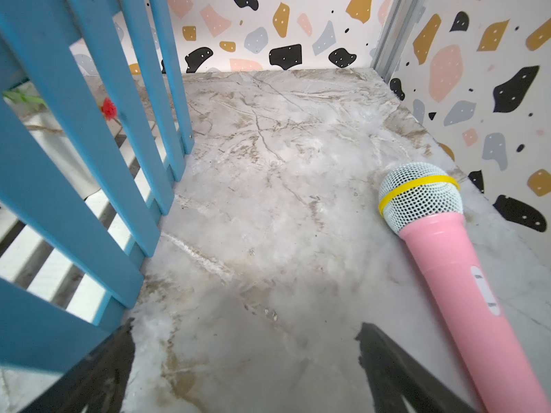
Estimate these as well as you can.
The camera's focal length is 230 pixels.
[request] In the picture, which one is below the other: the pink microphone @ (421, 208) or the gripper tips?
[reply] The gripper tips.
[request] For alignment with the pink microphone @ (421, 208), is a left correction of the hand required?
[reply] No.
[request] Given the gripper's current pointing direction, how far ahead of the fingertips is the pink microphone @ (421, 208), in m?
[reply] 0.078
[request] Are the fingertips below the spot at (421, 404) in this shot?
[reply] No.
